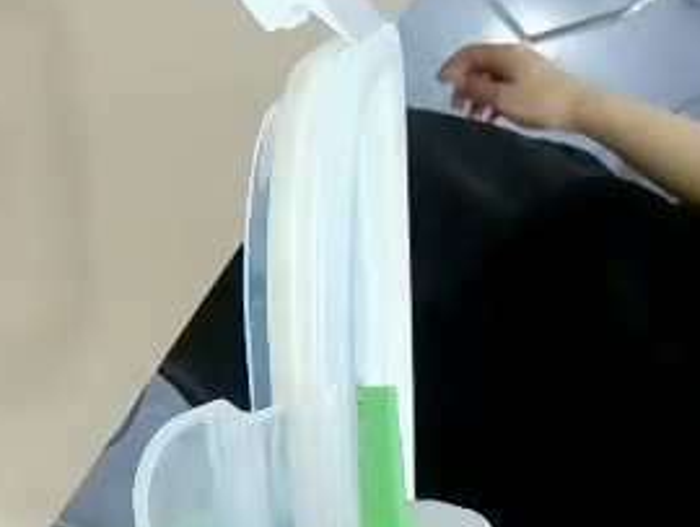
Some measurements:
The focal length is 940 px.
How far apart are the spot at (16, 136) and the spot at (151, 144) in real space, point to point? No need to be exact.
~3in
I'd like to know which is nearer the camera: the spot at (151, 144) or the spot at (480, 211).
The spot at (151, 144) is the nearer one.
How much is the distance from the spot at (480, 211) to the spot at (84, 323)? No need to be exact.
It's about 12in.
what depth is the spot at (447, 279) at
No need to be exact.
Close to 26in.
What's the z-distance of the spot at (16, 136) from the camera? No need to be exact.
It's about 19in away.
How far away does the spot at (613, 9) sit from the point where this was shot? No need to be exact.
Close to 82in.
